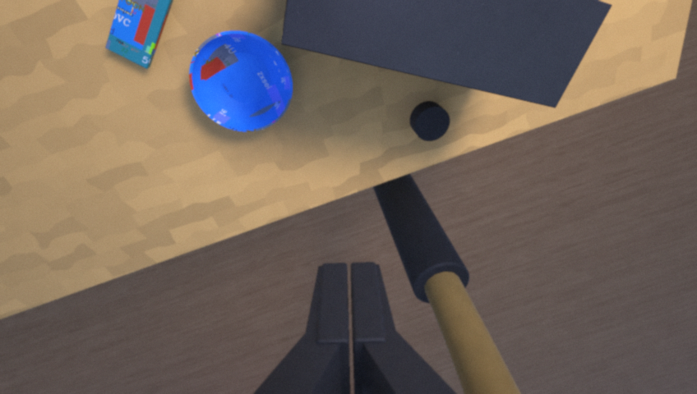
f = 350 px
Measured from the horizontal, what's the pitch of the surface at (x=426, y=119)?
about 0 degrees

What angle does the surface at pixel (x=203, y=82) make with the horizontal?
about 48 degrees

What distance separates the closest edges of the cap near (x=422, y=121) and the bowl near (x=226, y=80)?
about 13.8 cm

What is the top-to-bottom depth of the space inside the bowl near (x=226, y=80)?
about 2.4 cm

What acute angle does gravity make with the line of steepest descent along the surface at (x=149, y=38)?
about 90 degrees

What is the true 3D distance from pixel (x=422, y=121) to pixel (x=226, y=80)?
about 21.1 cm

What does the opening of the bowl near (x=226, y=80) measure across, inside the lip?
about 9.0 cm

